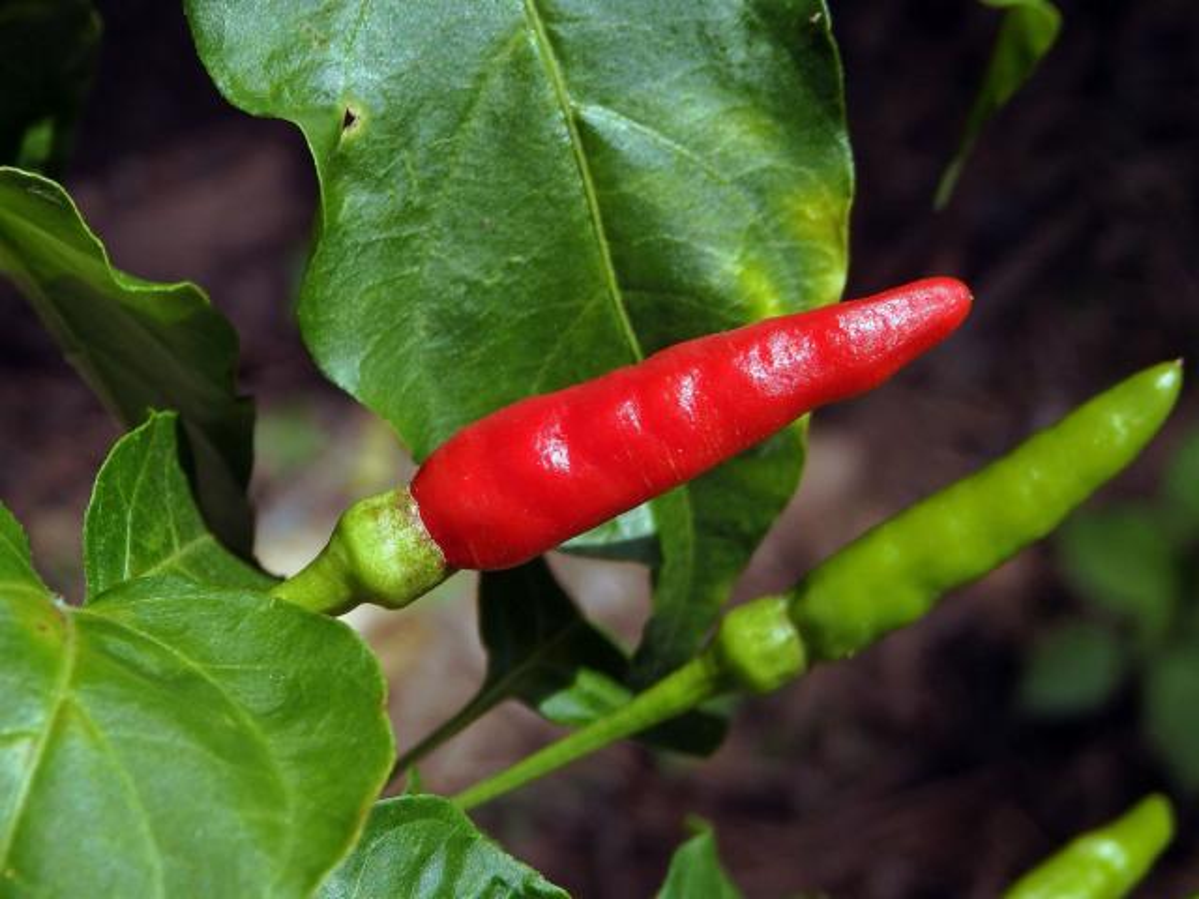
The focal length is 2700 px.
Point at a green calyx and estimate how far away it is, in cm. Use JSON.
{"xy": [370, 559], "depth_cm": 18.2}
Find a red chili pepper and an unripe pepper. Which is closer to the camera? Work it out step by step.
Red chili pepper: at (662, 420), depth ≈ 17.7 cm
Unripe pepper: at (894, 581), depth ≈ 19.9 cm
Comparison: 17.7 < 19.9
Closer to the camera: red chili pepper
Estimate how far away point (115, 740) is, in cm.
16.0
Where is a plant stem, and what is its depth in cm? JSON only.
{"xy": [609, 727], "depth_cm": 20.2}
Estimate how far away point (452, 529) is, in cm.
18.1
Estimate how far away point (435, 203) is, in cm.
18.0
